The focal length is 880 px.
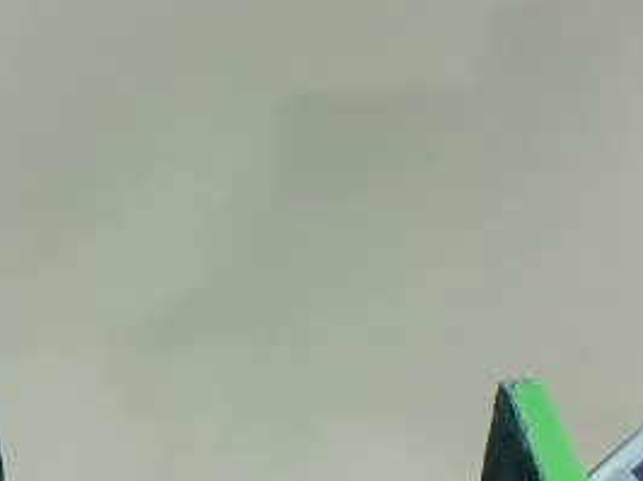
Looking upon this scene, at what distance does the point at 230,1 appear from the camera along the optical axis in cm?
32.0

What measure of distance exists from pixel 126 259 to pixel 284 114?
3.34 inches

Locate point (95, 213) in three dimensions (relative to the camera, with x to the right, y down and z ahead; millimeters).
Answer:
(-88, -10, 335)

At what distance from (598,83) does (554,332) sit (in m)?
0.117

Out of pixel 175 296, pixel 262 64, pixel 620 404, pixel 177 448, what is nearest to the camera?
pixel 262 64

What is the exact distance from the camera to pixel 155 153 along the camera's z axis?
333 millimetres

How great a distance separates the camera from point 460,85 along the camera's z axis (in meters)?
0.352

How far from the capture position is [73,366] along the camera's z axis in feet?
1.157

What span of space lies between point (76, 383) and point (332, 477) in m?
0.126

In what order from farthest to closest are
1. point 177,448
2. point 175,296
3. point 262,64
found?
1. point 177,448
2. point 175,296
3. point 262,64

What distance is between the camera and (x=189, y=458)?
379 millimetres

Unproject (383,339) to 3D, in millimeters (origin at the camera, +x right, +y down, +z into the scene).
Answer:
(27, 43, 380)

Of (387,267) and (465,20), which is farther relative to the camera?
(387,267)

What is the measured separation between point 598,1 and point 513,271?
0.407 ft

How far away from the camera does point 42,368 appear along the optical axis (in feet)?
1.148

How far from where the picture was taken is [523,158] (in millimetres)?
369

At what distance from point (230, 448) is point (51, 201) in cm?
13.6

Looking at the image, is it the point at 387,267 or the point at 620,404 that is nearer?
the point at 387,267

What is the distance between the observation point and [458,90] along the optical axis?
35.2 cm

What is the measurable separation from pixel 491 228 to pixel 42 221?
0.188 m

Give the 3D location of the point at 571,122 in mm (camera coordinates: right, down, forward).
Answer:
(109, -50, 368)

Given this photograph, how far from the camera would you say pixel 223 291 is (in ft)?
1.171

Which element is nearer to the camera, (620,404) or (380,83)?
(380,83)
